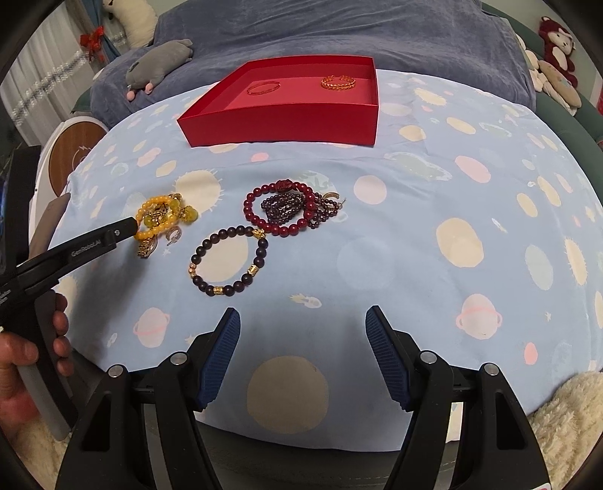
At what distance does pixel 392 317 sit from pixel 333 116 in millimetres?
191

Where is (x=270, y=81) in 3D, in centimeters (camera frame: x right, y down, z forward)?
(-6.0, -32.6, 35.3)

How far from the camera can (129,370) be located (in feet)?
0.460

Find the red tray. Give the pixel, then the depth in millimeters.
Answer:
[279, 124], 225 millimeters

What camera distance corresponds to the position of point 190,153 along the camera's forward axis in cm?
26.7

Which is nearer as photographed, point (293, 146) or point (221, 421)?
point (221, 421)

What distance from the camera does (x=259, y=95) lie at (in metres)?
0.331

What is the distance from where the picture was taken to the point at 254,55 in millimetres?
681

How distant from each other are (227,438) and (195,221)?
0.614ft

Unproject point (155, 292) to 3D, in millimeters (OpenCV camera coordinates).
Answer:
(-128, 34, 173)

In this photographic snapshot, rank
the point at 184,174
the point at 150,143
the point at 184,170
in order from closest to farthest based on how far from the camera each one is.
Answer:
the point at 184,174 < the point at 184,170 < the point at 150,143

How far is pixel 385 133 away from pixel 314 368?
255 mm

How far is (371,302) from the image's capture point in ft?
0.490

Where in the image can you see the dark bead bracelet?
(225, 259)

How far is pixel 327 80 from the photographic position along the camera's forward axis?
0.330 m

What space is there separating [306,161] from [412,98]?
9.71 inches

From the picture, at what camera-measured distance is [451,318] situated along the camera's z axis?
0.134 meters

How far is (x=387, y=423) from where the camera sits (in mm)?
110

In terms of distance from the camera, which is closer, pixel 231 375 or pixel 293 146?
pixel 231 375
